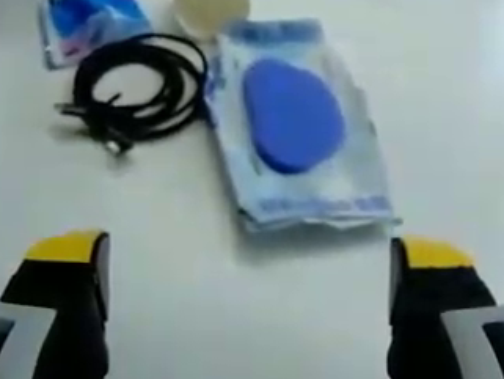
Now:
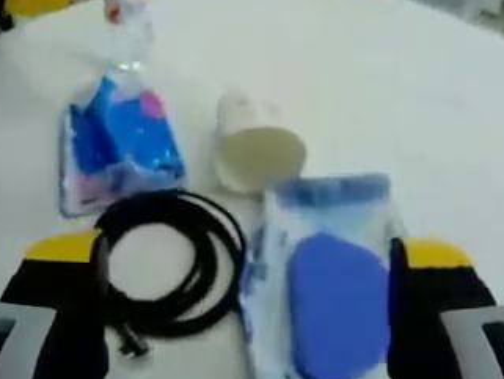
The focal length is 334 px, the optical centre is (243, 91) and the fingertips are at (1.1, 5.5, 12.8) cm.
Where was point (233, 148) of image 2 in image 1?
out of view
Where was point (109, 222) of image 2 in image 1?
[90, 62]
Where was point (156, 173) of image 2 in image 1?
[129, 20]
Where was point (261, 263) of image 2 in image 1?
[220, 78]
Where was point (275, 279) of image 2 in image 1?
[233, 88]
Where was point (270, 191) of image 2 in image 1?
[222, 33]
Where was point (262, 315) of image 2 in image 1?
[226, 112]
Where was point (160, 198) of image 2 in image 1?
[132, 44]
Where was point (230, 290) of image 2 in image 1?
[196, 96]
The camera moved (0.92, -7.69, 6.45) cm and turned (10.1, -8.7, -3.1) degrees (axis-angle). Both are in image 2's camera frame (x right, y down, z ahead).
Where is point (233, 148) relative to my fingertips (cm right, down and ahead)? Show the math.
Match in image 1: out of view, so can't triangulate
Depth by eye ≈ 24.0 cm
Right of the camera = (x − centre x) × depth ÷ focal length = (233 − 243) × 24.0 ÷ 334 = -0.7 cm
Down from the camera = (y − centre y) × depth ÷ focal length = (148 − 91) × 24.0 ÷ 334 = 4.1 cm
From the fingertips = (right, down, depth) − fingertips = (-0.7, 4.1, 24.0) − (1.1, 5.5, 12.8) = (-1.8, -1.4, 11.2) cm
Would the fingertips close on that exact spot? no
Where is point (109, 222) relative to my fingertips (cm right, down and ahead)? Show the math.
Match in image 1: (90, 62)
Lens distortion: too large to triangulate
Depth by eye ≈ 21.1 cm
Right of the camera ≈ -9.6 cm
Down from the camera ≈ 9.3 cm
From the fingertips = (right, down, depth) − fingertips = (-9.6, 9.3, 21.1) − (1.1, 5.5, 12.8) = (-10.7, 3.8, 8.3) cm
Would the fingertips close on that exact spot? no
